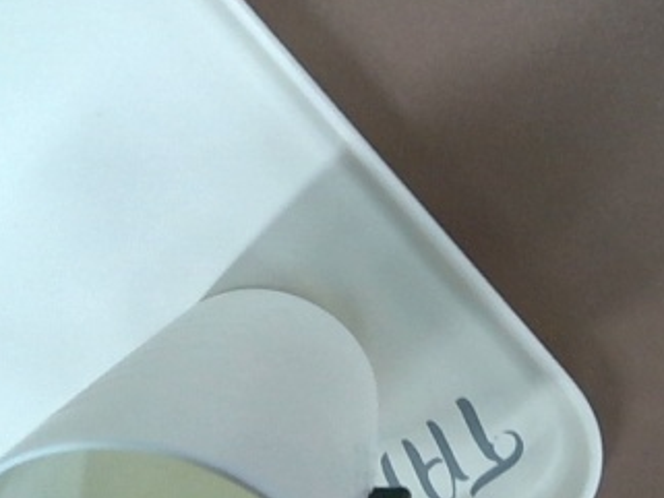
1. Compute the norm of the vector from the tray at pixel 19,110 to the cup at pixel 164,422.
about 10 centimetres
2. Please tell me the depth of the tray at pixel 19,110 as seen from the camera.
about 20 centimetres
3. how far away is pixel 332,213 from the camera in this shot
about 19 centimetres
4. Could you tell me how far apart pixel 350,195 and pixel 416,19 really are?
about 4 centimetres
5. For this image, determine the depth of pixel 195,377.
about 14 centimetres
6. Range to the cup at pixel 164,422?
about 13 centimetres
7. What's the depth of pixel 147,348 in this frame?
about 16 centimetres
